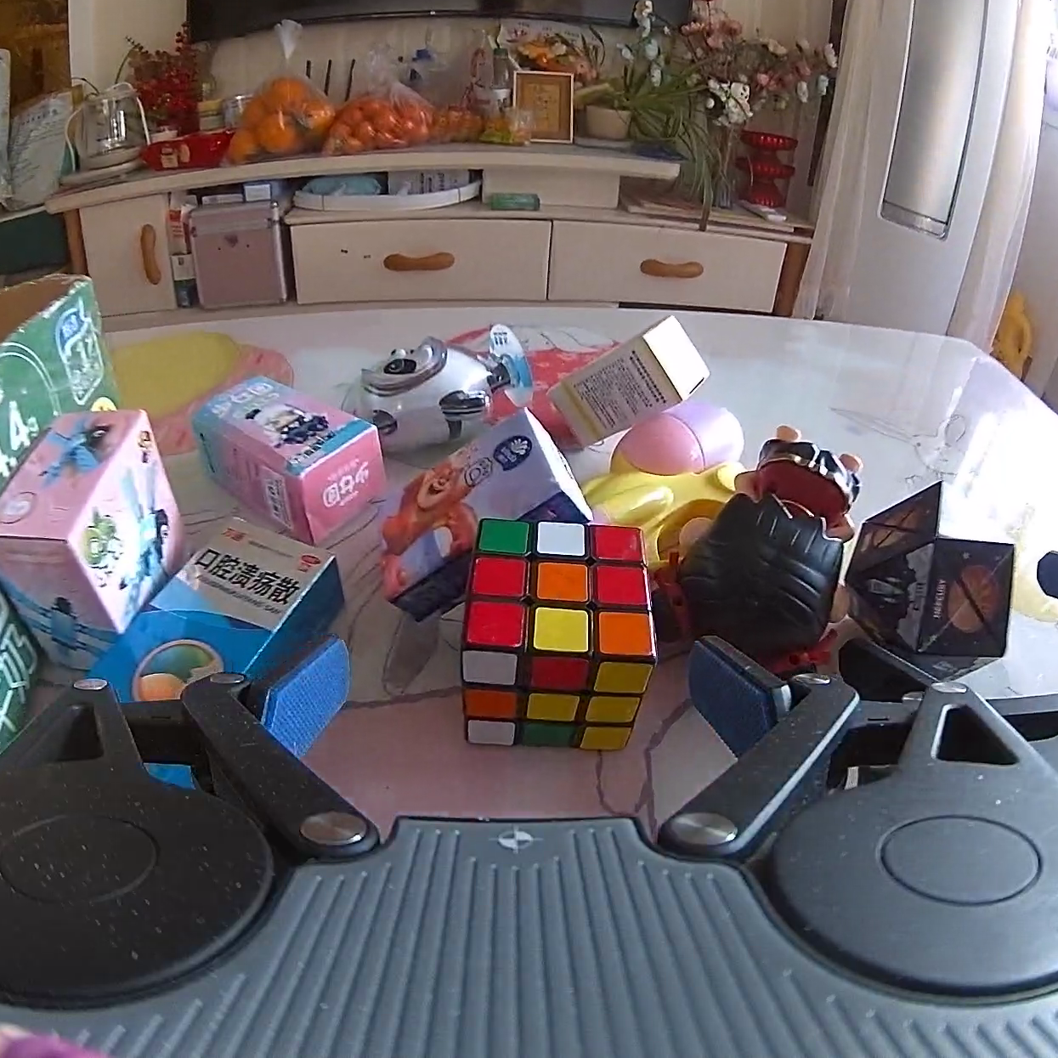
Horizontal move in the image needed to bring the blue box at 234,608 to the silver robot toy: right.
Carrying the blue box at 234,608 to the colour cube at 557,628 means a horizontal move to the right in the frame.
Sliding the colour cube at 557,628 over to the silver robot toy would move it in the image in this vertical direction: up.
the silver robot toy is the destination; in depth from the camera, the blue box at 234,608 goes farther
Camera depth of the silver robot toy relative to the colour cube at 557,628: farther.
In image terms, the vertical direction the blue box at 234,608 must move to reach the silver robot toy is up.
